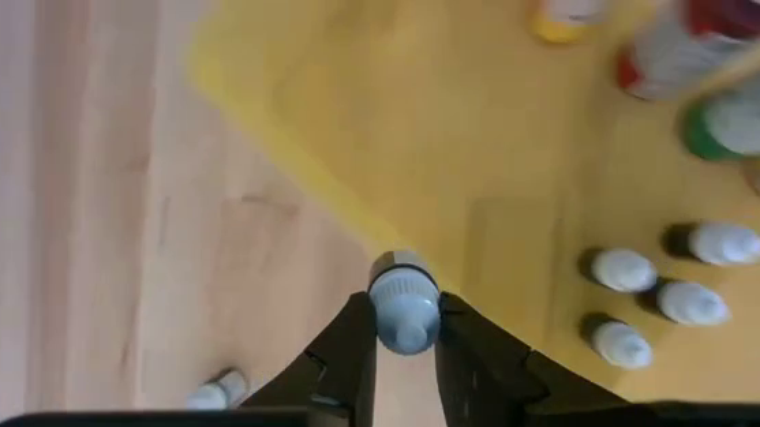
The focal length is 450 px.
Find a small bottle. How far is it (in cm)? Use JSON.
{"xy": [722, 244], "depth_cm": 17.4}
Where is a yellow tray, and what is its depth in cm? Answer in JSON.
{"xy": [459, 131], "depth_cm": 22.6}
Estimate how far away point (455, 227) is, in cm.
22.7
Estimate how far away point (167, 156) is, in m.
0.246
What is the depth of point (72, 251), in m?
0.254
